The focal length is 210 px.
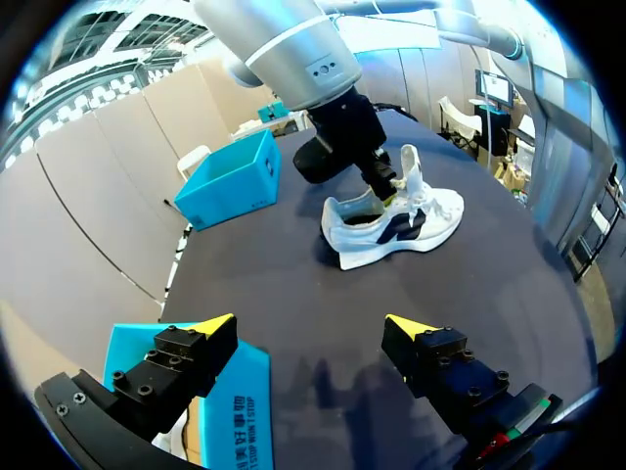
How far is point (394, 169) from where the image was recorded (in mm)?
532

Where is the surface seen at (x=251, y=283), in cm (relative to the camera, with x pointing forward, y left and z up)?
(40.8, 12.2, -8.9)

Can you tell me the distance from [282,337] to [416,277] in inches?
9.57

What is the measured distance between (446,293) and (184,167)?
2620 mm

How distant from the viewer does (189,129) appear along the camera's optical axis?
6.484ft

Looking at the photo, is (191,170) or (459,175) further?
(191,170)

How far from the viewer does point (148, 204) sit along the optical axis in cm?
151.6

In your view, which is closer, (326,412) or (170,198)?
(326,412)

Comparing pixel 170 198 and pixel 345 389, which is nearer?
pixel 345 389

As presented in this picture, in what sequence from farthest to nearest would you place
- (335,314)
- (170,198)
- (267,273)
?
(170,198), (267,273), (335,314)

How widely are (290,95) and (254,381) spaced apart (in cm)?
34.2

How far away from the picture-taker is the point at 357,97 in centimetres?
17.3

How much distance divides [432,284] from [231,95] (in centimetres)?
278.1

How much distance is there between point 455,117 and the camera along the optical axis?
1365 millimetres

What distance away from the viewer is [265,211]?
0.571m

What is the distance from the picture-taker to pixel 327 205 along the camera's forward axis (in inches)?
12.43

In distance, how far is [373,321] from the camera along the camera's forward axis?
0.288 m

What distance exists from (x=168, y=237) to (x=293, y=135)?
64.73 inches

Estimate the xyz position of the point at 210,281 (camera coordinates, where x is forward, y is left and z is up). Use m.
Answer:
(0.448, 0.240, -0.099)

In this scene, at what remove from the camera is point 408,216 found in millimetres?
306

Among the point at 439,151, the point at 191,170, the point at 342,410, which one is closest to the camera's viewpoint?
the point at 342,410

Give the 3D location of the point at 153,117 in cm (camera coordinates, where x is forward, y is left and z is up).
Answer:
(155.0, 183.1, 141.4)

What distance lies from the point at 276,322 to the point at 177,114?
2698 mm
